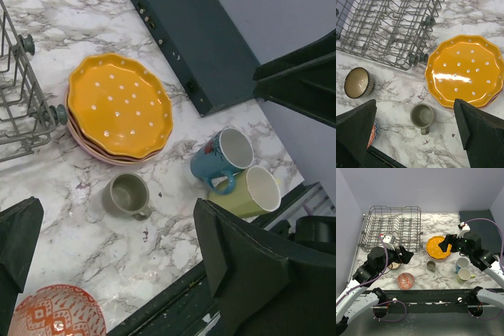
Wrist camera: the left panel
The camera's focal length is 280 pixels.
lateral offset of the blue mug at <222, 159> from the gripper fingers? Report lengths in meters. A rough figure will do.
Right: 0.17 m.
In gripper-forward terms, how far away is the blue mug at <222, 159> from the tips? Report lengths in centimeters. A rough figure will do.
24 cm.
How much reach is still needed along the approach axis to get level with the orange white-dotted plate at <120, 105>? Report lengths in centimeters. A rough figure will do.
31 cm.
